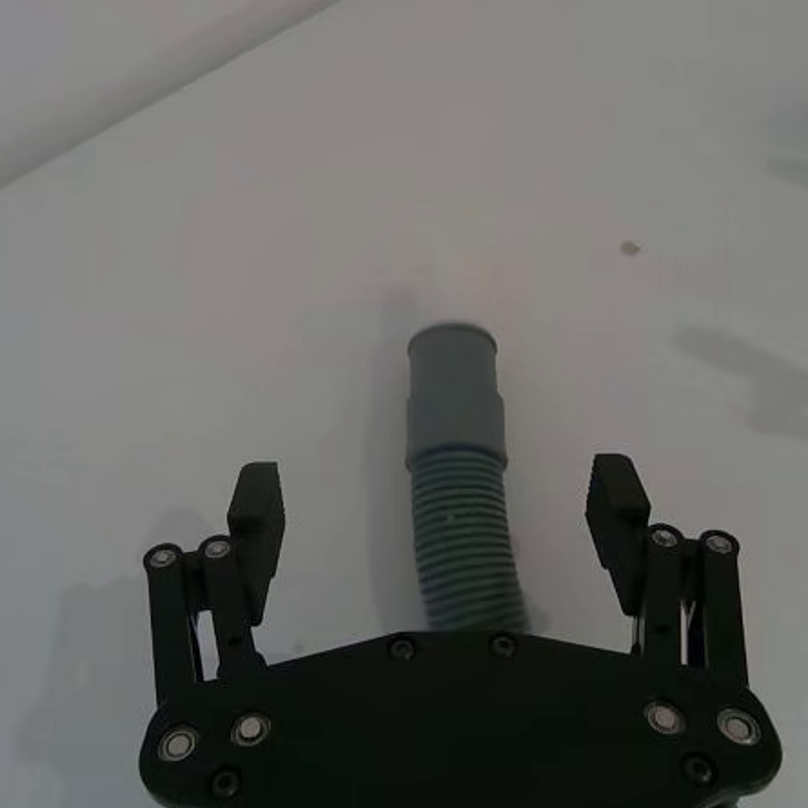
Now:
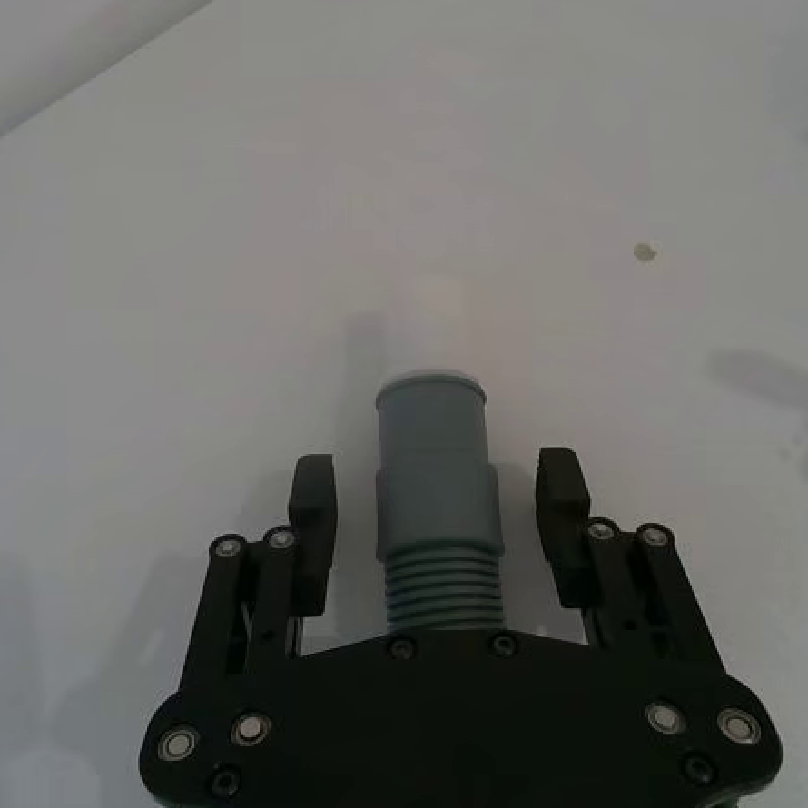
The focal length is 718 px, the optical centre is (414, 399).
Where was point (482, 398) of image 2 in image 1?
[493, 347]
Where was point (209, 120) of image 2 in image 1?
[271, 130]
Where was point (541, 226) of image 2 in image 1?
[544, 225]
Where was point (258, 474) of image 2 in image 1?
[304, 407]
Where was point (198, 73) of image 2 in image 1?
[263, 93]
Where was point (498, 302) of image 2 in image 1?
[506, 283]
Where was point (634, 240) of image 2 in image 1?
[620, 237]
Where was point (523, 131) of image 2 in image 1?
[532, 150]
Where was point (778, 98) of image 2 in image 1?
[745, 133]
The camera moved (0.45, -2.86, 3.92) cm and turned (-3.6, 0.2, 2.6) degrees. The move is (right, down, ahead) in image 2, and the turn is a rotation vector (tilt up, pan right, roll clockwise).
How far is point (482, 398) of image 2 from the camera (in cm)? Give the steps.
In image 1: (493, 347)
Lens distortion: small
Corrected for the turn = (493, 347) rotated by (3.6, -0.2, -2.6) degrees = (488, 298)
Disparity in y = 298 - 398 = -100 px
Pixels from centre = 298 - 399 = -101 px
Depth = (focal length * move down - pixels from centre * move ahead) / disparity = (718 * (-2.86) - (-101) * 3.92) / (-100) = (-2053.48 - (-395.92)) / (-100) = -1657.56 / (-100) = 16.6 cm
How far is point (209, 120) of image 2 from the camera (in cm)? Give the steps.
In image 1: (271, 130)
Lens distortion: small
Corrected for the turn = (271, 130) rotated by (3.6, -0.2, -2.6) degrees = (251, 84)
Disparity in x = 251 - 209 = 42 px
Pixels from centre = 251 - 414 = -163 px
Depth = (focal length * move right - pixels from centre * move ahead) / disparity = (718 * 0.45 - (-163) * 3.92) / 42 = (323.1 - (-638.96)) / 42 = 962.06 / 42 = 22.9 cm
